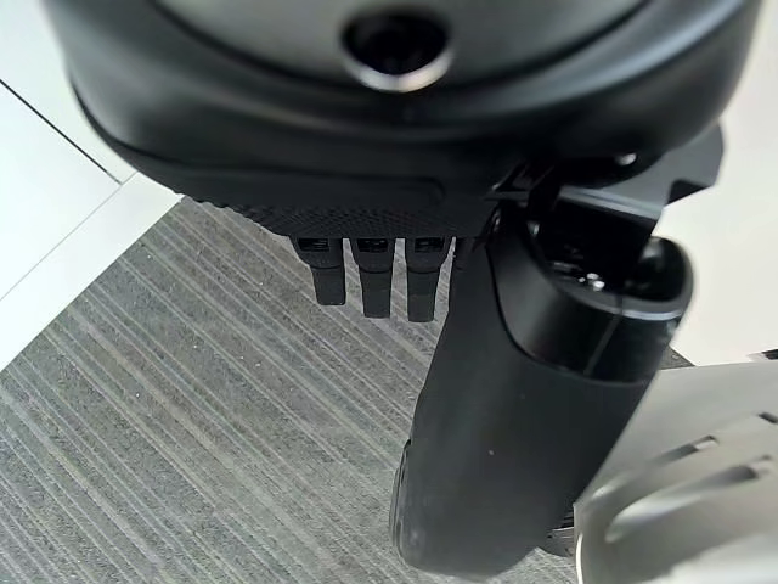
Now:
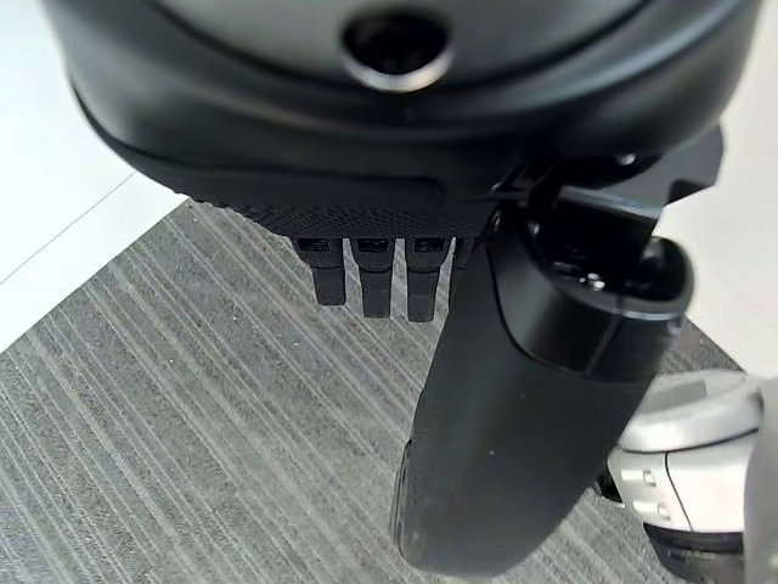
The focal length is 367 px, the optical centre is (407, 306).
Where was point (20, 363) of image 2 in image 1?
out of view
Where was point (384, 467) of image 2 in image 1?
[353, 470]
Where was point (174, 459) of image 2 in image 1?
[149, 488]
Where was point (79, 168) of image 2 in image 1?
[29, 221]
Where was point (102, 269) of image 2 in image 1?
[62, 313]
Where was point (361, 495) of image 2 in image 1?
[334, 499]
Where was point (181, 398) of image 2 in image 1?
[151, 429]
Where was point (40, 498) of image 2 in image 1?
[21, 542]
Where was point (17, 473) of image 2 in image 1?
out of view
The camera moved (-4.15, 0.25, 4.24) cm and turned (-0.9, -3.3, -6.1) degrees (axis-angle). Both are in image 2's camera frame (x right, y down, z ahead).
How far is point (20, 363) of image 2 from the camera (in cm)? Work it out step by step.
Match in image 1: out of view, so can't triangulate
Estimated depth ≈ 54.5 cm
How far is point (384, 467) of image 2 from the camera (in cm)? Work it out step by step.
Match in image 1: (353, 470)
Lens distortion: small
Corrected for the turn = (353, 470) rotated by (0.9, 3.3, 6.1) degrees = (358, 456)
Disparity in x = 358 - 384 = -26 px
Pixels from centre = 358 - 407 = -49 px
Depth = (focal length · move right - pixels from centre · move ahead) / disparity = (367 · (-4.15) - (-49) · 4.24) / (-26) = (-1523.05 - (-207.76)) / (-26) = -1315.29 / (-26) = 50.6 cm
